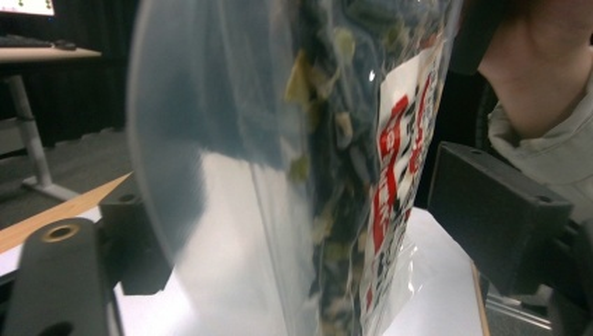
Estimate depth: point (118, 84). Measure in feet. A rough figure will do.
around 7 feet
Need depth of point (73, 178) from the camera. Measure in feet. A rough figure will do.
around 6 feet
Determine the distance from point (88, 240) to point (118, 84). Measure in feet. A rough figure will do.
around 9 feet
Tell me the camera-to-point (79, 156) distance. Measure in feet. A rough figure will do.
around 6 feet
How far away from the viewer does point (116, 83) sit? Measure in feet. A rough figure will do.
around 7 feet
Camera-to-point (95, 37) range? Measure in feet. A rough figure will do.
around 7 feet
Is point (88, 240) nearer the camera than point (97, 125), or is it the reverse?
point (88, 240)
